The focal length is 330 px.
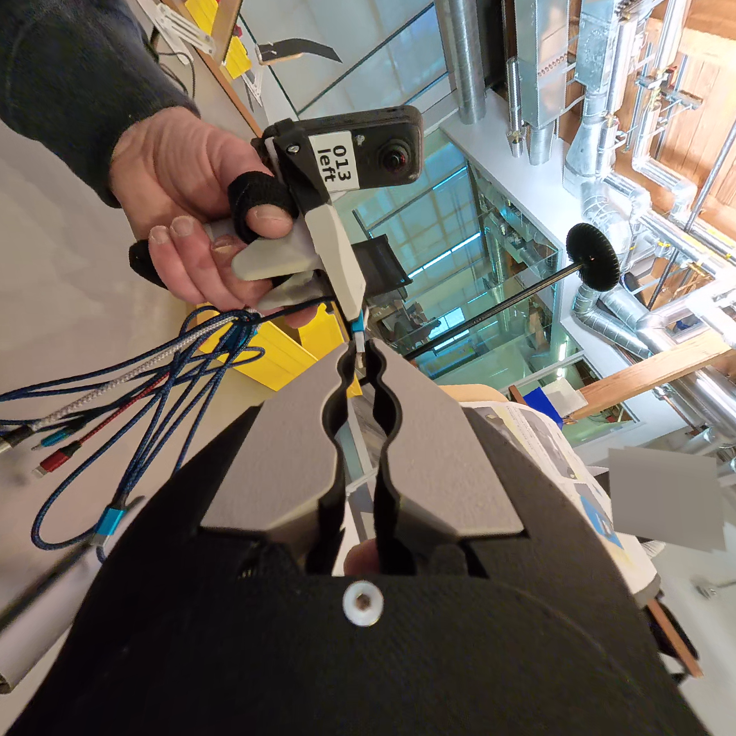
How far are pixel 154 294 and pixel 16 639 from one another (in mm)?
336

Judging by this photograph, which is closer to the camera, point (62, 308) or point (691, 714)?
point (691, 714)

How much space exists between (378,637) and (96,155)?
0.273 metres

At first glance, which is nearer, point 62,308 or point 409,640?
point 409,640

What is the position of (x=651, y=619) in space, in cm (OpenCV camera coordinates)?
(106.7, 95.4, 123.9)

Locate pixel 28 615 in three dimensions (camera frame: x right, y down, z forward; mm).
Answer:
(-179, 131, 166)

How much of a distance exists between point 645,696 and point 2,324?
36.5cm

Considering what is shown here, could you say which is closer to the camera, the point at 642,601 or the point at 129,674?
the point at 129,674

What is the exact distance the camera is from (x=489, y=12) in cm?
401.2

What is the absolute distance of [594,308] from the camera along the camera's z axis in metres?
3.626

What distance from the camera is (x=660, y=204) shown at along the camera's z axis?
9.990 feet

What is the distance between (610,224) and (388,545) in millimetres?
3666

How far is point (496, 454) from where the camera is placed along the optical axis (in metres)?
0.081

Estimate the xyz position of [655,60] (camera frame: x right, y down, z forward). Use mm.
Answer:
(1910, -2034, 2310)

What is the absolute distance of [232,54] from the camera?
1496 millimetres

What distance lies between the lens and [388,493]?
71 mm

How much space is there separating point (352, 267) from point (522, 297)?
6.548ft

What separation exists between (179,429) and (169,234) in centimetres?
20.9

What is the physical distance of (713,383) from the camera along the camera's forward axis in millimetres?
2480

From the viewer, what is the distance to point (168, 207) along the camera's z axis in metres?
0.200

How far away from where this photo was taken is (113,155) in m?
0.194

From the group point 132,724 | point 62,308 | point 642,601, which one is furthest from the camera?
point 642,601

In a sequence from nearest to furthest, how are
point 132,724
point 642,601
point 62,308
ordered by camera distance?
point 132,724 → point 62,308 → point 642,601
